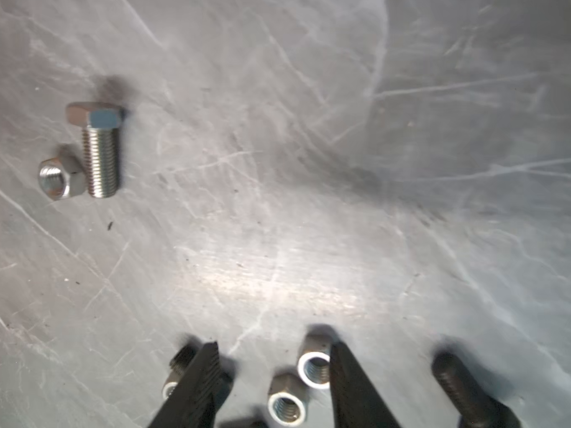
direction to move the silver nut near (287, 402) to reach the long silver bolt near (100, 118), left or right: left
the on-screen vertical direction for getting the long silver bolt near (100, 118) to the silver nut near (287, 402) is down
